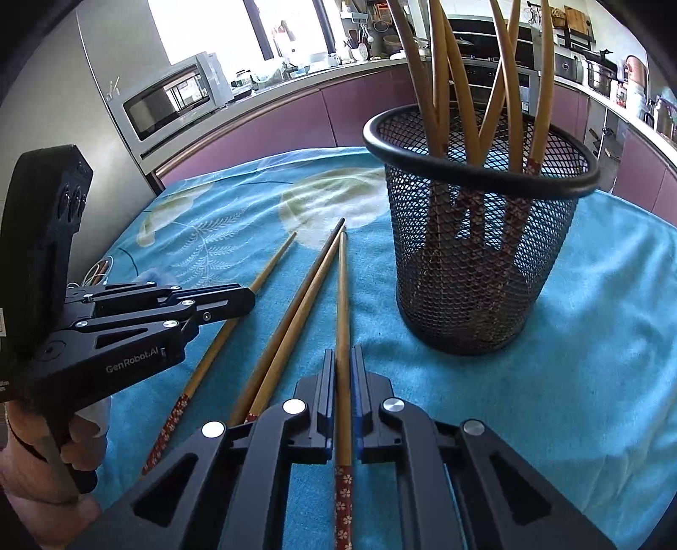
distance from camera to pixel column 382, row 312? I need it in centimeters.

15

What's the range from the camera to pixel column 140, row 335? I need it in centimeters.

8

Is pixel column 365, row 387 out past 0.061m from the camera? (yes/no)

yes

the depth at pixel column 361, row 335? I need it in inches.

5

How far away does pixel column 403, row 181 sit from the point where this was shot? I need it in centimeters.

8

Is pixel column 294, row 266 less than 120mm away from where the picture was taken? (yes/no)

no

